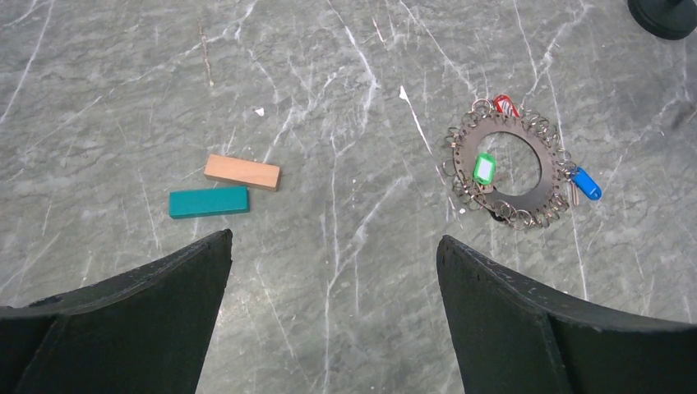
Input: which direction does the red key seen at (505, 103) need to be dragged to reach the teal block seen at (210, 201), right or left?
[A] right
[B] left
Output: B
Input: As the image shows it, is the green key seen at (484, 170) left or right of the teal block seen at (210, 201)?
[A] left
[B] right
Output: B
Input: The red key seen at (505, 103) remains still. In the picture, must the green key seen at (484, 170) travel down or up to get to it?
[A] up
[B] down
Output: A
Input: Hey, how would you shift the tan block seen at (242, 172) so it ends up where the red key seen at (505, 103) is? Use the camera's left/right, up/down and forward/back.
[A] right 314 mm, up 96 mm and forward 87 mm
[B] right 314 mm, down 96 mm and forward 87 mm
[C] left 314 mm, down 96 mm and forward 87 mm
[D] left 314 mm, up 96 mm and forward 87 mm
Output: A
Input: Image-space vertical direction needed to move the red key seen at (505, 103) onto the teal block seen at (210, 201): up or down?
[A] up
[B] down
Output: B
